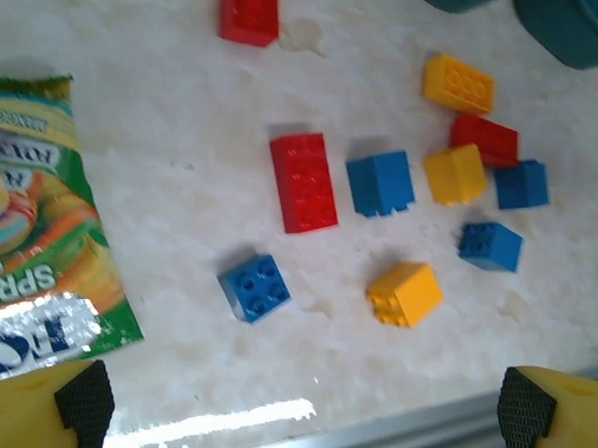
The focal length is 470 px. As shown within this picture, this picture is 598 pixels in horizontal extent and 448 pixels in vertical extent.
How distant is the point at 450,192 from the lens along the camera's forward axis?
36.7 cm

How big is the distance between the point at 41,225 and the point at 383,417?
269 mm

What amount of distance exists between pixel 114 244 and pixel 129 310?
0.127ft

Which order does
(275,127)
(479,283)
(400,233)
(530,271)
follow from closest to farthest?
(275,127) < (400,233) < (479,283) < (530,271)

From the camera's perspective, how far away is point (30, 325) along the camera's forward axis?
21.3cm

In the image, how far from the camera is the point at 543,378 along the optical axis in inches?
3.24

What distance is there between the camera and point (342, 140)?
340mm

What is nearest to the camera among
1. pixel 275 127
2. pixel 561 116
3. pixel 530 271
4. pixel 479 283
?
pixel 275 127

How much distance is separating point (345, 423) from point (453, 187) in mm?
195

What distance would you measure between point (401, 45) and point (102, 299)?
29.5cm

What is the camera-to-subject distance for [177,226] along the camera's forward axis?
0.28 meters

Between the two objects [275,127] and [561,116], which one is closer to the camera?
[275,127]

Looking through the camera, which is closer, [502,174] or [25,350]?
[25,350]

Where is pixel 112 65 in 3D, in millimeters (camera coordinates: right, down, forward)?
(-105, -89, 260)

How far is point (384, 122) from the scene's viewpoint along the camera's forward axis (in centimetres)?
36.2

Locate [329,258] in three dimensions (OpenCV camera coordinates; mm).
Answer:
(21, 24, 330)

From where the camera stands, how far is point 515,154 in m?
0.41

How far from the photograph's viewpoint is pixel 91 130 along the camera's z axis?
9.98 inches

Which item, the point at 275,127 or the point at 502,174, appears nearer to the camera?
the point at 275,127

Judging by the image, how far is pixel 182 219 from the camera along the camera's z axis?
27.7 cm

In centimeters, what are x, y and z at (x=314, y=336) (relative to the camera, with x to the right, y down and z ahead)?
(1.1, 7.7, 32.1)

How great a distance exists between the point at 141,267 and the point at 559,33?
0.44m

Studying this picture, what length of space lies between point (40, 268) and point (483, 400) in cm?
36.9
